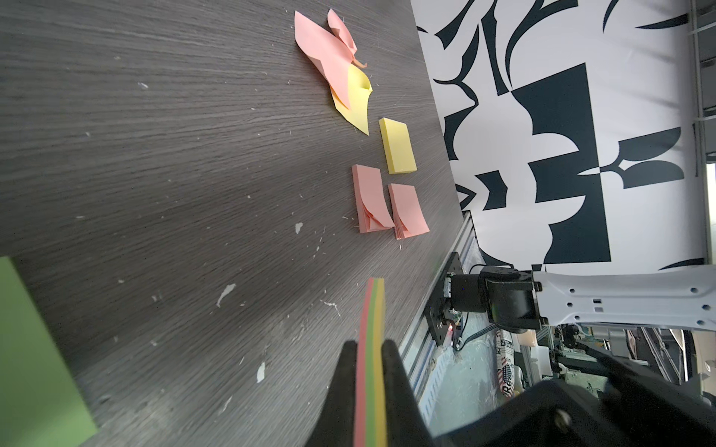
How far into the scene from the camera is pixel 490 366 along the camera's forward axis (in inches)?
26.88

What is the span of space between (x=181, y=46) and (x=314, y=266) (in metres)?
0.178

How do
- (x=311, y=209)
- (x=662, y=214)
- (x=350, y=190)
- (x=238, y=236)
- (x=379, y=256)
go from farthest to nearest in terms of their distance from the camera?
(x=662, y=214) → (x=379, y=256) → (x=350, y=190) → (x=311, y=209) → (x=238, y=236)

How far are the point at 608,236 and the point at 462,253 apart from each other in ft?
1.113

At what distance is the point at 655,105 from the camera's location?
0.488 m

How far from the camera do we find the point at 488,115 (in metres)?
0.638

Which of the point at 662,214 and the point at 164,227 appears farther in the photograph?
the point at 662,214

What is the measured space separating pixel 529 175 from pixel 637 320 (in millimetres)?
392

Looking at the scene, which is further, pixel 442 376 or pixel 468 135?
pixel 468 135

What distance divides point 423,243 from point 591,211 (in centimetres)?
46.0

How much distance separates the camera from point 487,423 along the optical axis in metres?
0.098

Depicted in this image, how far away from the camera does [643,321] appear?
314 millimetres

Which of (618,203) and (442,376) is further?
(618,203)

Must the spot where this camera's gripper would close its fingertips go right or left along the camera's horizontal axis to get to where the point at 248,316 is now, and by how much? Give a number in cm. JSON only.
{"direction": "left", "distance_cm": 8.1}

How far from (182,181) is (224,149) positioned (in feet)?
0.119

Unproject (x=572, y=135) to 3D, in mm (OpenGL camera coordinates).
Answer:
(470, 170, -566)

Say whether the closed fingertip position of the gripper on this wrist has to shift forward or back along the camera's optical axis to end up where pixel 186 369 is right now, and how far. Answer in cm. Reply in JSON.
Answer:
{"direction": "forward", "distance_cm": 4.6}

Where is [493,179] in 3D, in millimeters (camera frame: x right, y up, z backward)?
(349, 91, -680)

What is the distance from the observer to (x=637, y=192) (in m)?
0.541

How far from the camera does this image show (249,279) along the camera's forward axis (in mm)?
178

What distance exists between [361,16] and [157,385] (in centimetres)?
44.6

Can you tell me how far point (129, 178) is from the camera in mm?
133

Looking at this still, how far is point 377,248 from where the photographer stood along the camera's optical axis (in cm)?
32.0

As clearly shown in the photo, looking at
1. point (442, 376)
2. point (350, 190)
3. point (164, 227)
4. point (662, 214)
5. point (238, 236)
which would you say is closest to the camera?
point (164, 227)

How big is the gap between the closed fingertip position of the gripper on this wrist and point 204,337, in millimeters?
113

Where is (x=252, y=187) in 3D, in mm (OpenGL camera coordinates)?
(-86, 20, -190)

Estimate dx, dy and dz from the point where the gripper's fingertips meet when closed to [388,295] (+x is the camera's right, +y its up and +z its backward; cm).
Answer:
(3.1, -4.7, -23.0)
